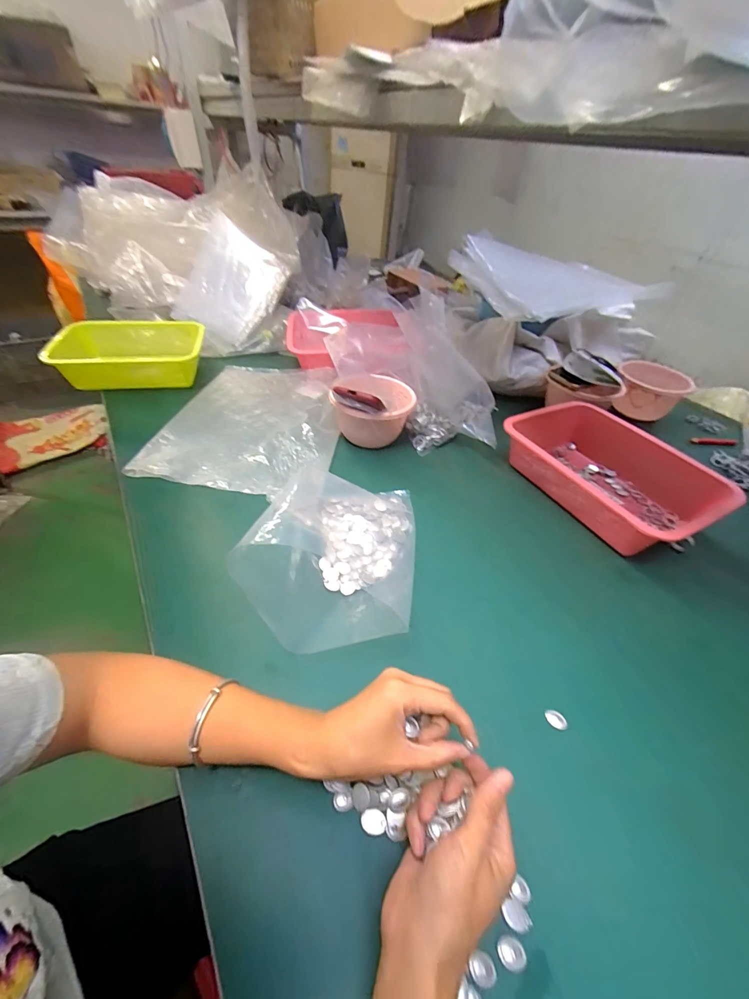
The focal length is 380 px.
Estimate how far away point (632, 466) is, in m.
0.586
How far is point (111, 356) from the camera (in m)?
0.755
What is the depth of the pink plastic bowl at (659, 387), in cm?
82.5
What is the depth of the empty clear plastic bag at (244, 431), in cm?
71.5
